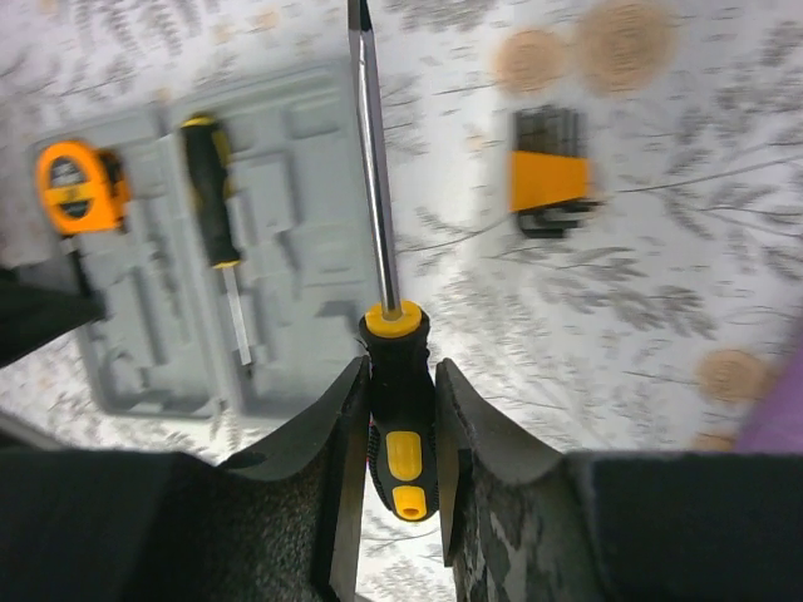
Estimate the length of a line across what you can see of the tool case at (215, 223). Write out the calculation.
Real size ≈ 21.1 cm
Edges: (185, 98), (264, 423)
Size in pixels = √((264 − 185)² + (423 − 98)²) = 334 px
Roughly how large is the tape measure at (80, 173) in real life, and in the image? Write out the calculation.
Real size ≈ 5.6 cm
Edges: (76, 141), (89, 230)
Size in pixels = √((89 − 76)² + (230 − 141)²) = 90 px
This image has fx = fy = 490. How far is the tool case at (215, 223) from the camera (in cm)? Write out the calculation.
Depth = focal length × real size / size in pixels = 490 × 21.1 / 334 = 31.0 cm
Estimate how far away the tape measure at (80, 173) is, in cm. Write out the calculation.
Depth = focal length × real size / size in pixels = 490 × 5.6 / 90 = 30.5 cm
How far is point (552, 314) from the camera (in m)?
0.25
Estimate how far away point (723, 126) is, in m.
0.21
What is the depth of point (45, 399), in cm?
42.5
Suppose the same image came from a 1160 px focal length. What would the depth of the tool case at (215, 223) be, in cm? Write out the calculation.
Depth = focal length × real size / size in pixels = 1160 × 21.1 / 334 = 73.3 cm
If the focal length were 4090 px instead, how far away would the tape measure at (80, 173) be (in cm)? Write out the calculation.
Depth = focal length × real size / size in pixels = 4090 × 5.6 / 90 = 254.5 cm
